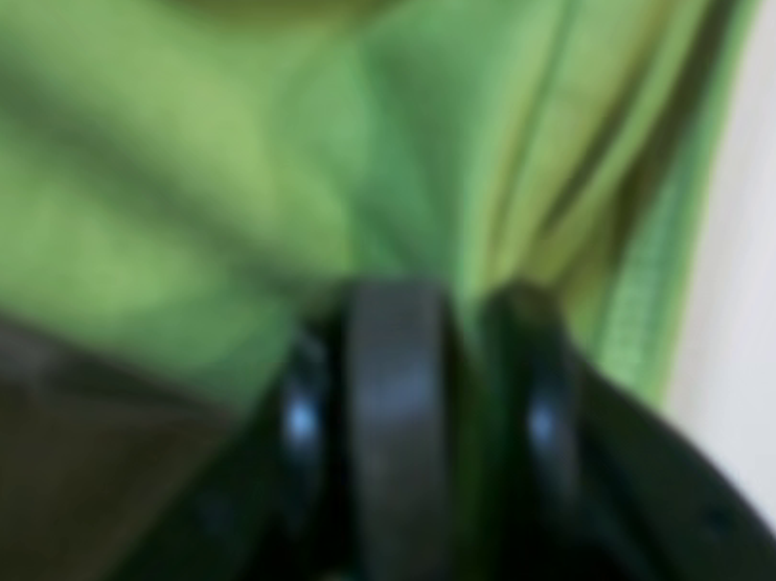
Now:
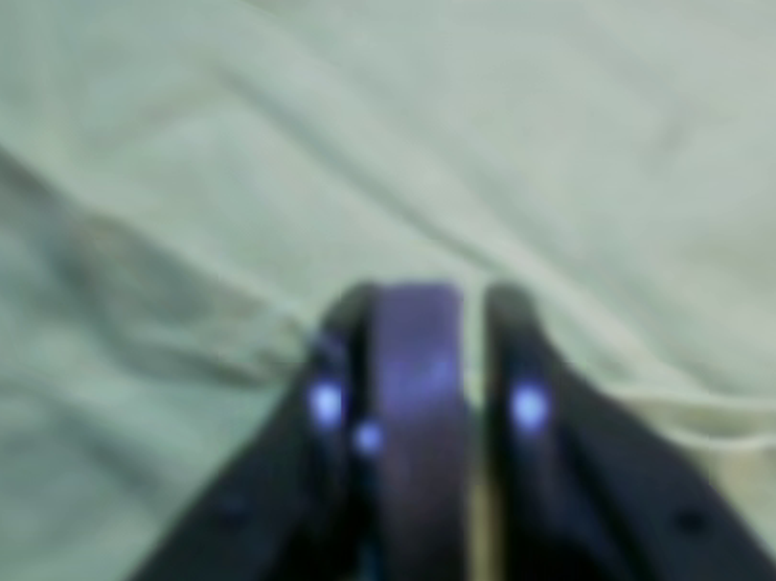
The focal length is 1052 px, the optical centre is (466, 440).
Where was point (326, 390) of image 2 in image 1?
on the gripper
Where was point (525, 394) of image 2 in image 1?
on the gripper
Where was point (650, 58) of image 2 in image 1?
out of view
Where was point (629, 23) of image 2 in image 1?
out of view
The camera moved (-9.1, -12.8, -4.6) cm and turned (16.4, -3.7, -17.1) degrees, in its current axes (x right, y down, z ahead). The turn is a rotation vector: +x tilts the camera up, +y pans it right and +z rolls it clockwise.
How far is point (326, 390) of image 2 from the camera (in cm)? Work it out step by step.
Match in image 1: it moves with the camera, so can't triangulate
Estimated depth ≈ 9.6 cm
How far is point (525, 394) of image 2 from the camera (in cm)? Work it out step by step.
Match in image 1: it moves with the camera, so can't triangulate
Estimated depth ≈ 9.6 cm
